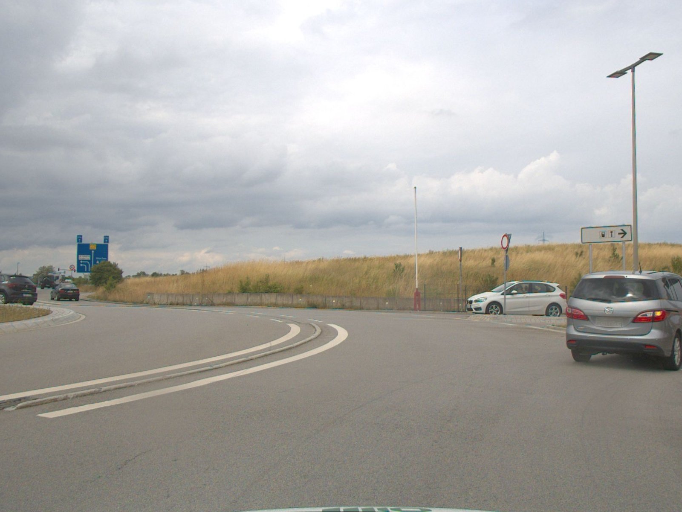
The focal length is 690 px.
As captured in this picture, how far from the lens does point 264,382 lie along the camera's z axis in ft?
31.1

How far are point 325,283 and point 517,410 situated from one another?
123ft

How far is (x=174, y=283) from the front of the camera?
177 feet

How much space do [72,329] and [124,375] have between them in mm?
8774

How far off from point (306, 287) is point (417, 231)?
12.4 metres

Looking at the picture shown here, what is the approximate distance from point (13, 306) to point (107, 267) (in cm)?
5354

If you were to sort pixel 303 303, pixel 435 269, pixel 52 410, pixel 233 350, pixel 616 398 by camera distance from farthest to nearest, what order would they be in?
pixel 435 269
pixel 303 303
pixel 233 350
pixel 616 398
pixel 52 410

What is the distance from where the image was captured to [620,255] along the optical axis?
185 feet

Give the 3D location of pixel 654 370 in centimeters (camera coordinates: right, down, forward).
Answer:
(515, 179, 1134)

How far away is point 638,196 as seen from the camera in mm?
21650

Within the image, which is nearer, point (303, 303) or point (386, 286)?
point (303, 303)

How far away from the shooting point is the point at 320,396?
850cm

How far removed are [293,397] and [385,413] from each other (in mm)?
1364

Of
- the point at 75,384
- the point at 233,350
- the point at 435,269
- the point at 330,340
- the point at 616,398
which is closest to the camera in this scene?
the point at 616,398

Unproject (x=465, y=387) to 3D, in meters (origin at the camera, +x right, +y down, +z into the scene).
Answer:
(1.67, 1.68, 9.25)

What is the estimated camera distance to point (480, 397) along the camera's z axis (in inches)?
333

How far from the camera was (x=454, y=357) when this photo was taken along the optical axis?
42.0ft

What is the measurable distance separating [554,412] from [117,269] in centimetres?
7619

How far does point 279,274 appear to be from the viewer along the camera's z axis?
1878 inches

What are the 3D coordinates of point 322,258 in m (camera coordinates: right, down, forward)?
(-1.64, 0.23, 59.53)

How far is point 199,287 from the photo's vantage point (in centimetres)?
4970

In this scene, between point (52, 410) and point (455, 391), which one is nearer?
point (52, 410)

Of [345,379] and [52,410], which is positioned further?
[345,379]
